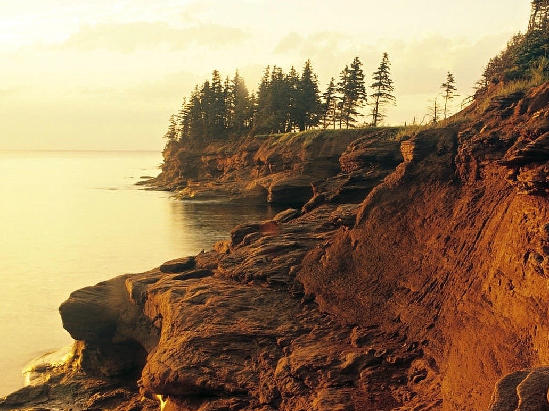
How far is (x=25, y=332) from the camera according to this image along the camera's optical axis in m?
27.0

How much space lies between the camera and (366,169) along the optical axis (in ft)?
83.4

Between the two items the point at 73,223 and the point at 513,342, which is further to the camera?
the point at 73,223

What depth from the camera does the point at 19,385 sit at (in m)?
21.3

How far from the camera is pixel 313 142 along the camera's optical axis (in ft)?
164

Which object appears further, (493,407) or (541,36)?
(541,36)

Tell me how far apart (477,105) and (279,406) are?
12.6 metres

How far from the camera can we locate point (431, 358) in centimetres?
1269

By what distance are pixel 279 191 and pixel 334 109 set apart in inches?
1033

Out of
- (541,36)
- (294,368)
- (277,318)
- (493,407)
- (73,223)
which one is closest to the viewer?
(493,407)

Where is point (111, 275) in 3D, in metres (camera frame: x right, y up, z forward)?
(-8.79, -3.90, 36.63)

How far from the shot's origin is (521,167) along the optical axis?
14.1 m

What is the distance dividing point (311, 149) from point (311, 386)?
3747 centimetres

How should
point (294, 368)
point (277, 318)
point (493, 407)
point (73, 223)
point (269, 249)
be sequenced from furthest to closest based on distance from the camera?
point (73, 223) → point (269, 249) → point (277, 318) → point (294, 368) → point (493, 407)

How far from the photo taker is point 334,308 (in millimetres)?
15894

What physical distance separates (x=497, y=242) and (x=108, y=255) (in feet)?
106

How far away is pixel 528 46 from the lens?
25505 millimetres

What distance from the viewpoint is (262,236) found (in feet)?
68.0

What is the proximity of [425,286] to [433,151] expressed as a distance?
4.99 m

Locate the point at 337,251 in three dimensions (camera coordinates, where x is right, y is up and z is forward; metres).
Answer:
(1.77, -1.27, 17.52)

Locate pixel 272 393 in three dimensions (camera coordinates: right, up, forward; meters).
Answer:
(-0.04, -3.96, 13.30)

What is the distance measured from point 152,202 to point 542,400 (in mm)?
67196

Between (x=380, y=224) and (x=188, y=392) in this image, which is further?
(x=380, y=224)
